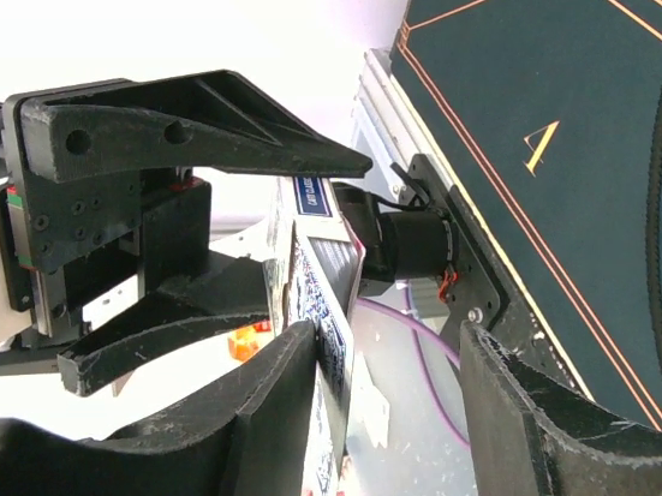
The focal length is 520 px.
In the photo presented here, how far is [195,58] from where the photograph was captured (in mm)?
619

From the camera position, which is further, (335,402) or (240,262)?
(240,262)

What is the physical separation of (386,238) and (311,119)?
32.2 cm

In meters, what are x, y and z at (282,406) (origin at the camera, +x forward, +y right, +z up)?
(0.103, -0.009, -0.031)

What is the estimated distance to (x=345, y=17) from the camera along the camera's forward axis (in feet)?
2.04

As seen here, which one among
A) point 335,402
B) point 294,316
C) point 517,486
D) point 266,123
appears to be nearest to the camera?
point 517,486

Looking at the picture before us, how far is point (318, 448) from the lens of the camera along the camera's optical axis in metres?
0.14

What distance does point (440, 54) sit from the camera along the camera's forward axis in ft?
1.61

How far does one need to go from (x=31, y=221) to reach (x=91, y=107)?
0.04 m

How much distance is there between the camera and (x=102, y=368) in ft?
0.70

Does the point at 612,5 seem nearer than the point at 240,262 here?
No

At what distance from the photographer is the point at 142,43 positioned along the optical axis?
59.5cm

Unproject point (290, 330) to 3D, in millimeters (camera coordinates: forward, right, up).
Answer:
(132, -10, -21)

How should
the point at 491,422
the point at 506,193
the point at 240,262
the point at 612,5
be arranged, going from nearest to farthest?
the point at 491,422 → the point at 240,262 → the point at 612,5 → the point at 506,193

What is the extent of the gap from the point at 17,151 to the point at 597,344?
318mm

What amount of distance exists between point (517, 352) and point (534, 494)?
0.35 meters

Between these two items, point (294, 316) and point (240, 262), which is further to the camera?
point (240, 262)

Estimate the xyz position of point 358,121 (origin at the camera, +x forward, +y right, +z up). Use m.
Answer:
(0.689, 0.038, 0.165)

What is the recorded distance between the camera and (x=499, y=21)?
1.323 ft

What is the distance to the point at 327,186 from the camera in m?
0.21

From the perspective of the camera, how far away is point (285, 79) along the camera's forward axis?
66.6 centimetres

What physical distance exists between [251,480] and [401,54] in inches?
21.93

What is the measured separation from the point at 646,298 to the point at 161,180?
0.26 meters
